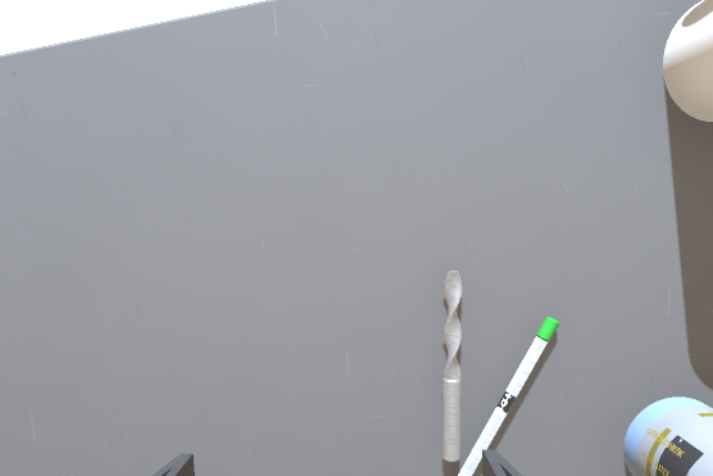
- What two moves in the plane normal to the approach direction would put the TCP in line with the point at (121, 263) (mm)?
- 139 millimetres left and 44 millimetres up
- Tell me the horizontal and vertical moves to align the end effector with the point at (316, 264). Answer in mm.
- 23 millimetres left and 43 millimetres up
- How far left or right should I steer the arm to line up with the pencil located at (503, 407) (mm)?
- 93 millimetres right
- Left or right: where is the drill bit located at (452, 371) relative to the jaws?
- Right
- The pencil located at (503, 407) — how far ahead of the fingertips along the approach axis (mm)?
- 162 millimetres
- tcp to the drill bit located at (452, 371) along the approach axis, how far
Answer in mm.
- 160 millimetres
